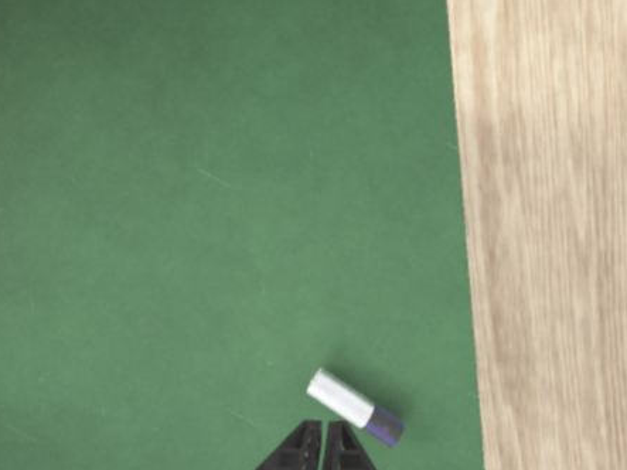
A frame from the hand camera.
tool-frame planar TCP move to the spot at pixel (95, 27): Left by 0.169 m; up by 0.164 m.
TCP vertical move in camera frame for the spot at pixel (101, 234): Up.
gripper lateral delta to the battery at (355, 408): Right by 0.006 m.
vertical aim offset for the spot at pixel (377, 433), gripper frame: Down by 0.096 m.
L/R of the spot at pixel (377, 433) w.r.t. gripper: Right.
